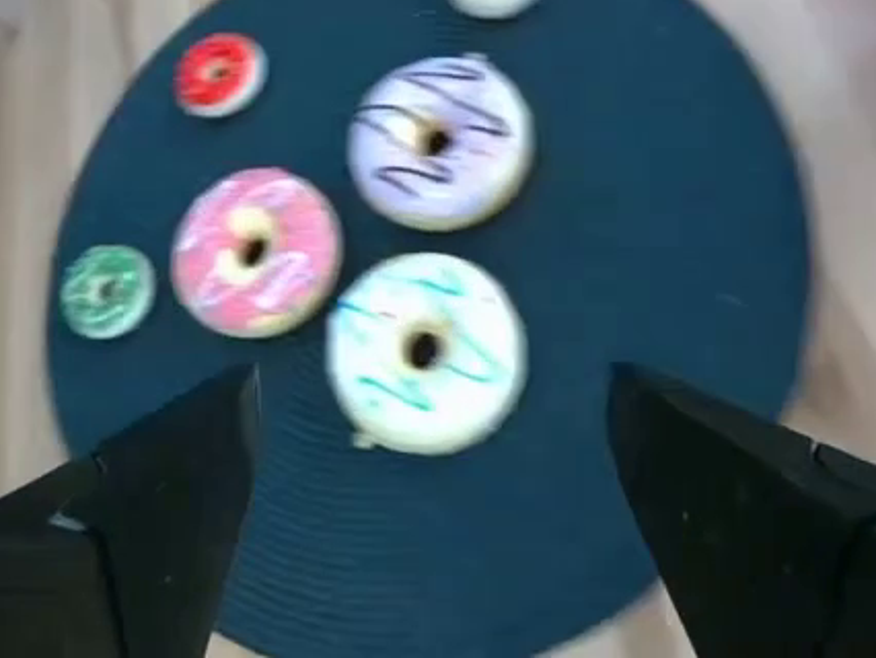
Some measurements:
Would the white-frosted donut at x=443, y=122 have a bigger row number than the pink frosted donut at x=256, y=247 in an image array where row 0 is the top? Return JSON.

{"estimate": "no"}

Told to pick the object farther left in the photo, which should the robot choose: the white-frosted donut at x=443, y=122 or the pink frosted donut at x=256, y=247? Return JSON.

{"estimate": "the pink frosted donut"}

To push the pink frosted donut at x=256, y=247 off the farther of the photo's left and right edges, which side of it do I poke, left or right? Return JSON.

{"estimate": "left"}

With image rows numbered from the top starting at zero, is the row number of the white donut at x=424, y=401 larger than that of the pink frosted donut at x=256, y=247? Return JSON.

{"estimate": "yes"}

